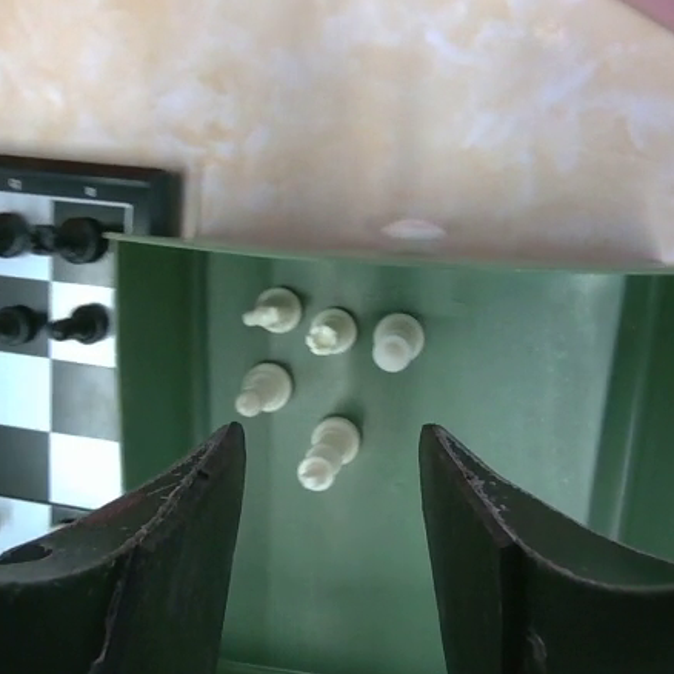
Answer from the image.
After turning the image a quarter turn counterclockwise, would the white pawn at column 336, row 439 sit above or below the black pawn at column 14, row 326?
above
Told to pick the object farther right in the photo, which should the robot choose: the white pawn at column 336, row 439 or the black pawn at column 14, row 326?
the white pawn
